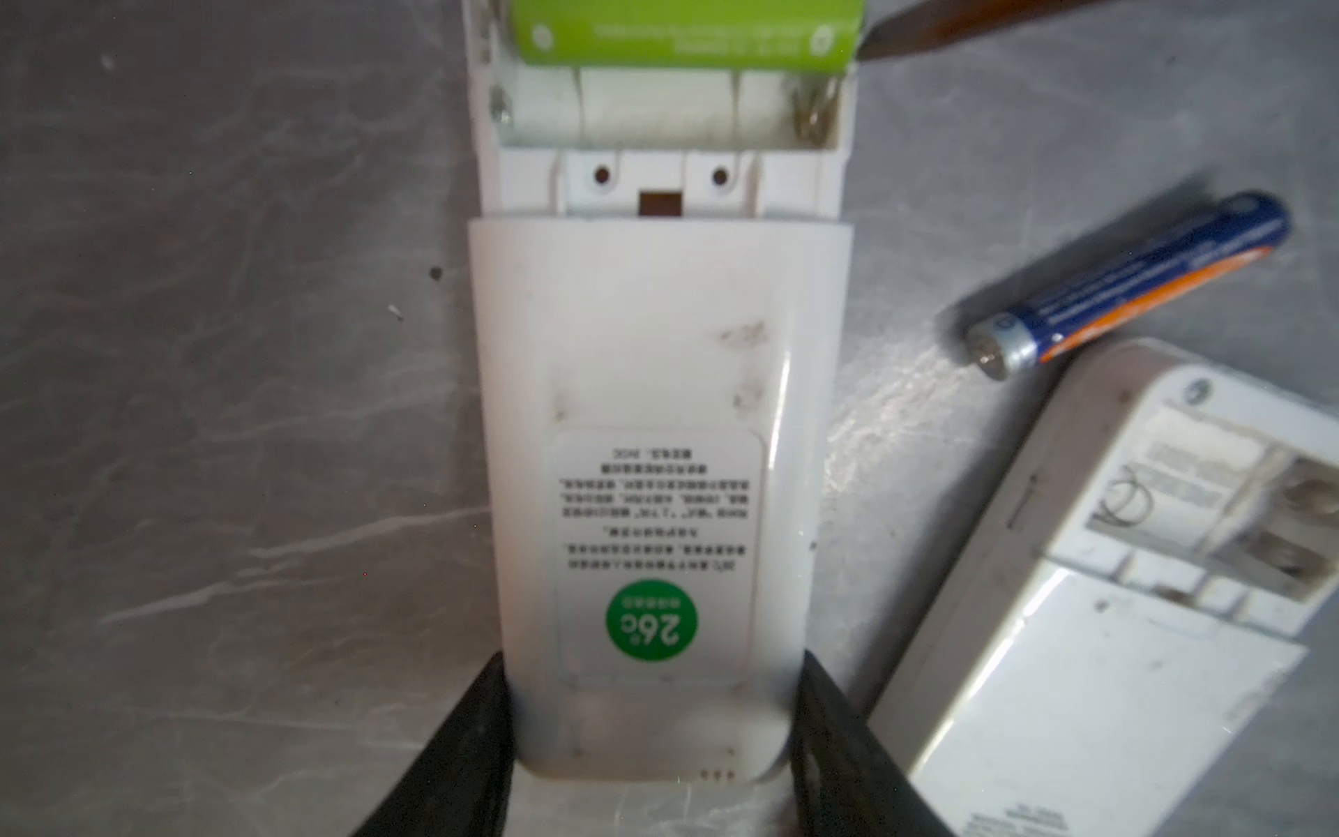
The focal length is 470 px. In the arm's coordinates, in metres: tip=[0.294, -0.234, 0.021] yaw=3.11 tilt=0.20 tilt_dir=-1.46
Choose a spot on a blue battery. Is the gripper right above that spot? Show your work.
Blue battery: pixel (1020, 350)
Going straight down, the gripper lands at: (649, 681)
Error right in the picture ≈ 0.059 m
Error up in the picture ≈ 0.063 m
Picture right, in the arm's axes = (cos(yaw), sin(yaw)) = (cos(3.11), sin(3.11)) = (-1.000, 0.032)
Picture up, in the arm's axes = (-sin(yaw), cos(yaw)) = (-0.032, -1.000)
Move = error right × picture right + error up × picture up = 0.059 × (-1.000, 0.032) + 0.063 × (-0.032, -1.000) = (-0.061, -0.061) m
New position = tip + move = (0.294, -0.234) + (-0.061, -0.061) = (0.233, -0.295) m
Distance to move = √((-0.061)² + (-0.061)²) = 0.086 m
Lined up (within 0.02 m)? 0.086 ≥ 0.02, so no
